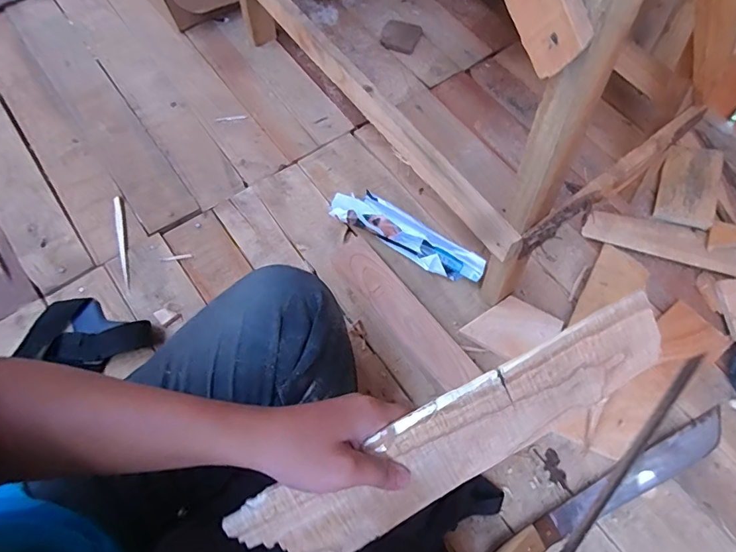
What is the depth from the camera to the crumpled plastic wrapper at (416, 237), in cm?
73.4
